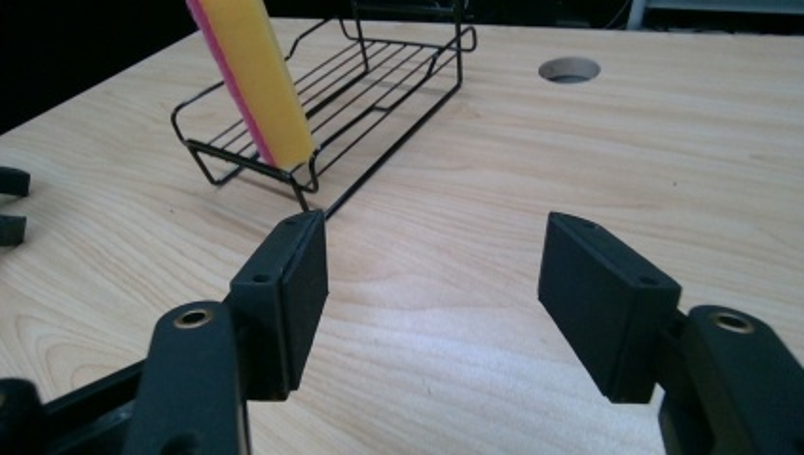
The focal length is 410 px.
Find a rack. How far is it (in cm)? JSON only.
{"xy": [378, 71], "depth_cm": 41.6}
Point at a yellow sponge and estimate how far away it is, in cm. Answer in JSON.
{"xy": [232, 21], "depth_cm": 19.4}
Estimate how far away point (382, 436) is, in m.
0.170
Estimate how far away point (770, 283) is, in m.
0.188
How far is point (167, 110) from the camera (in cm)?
43.5
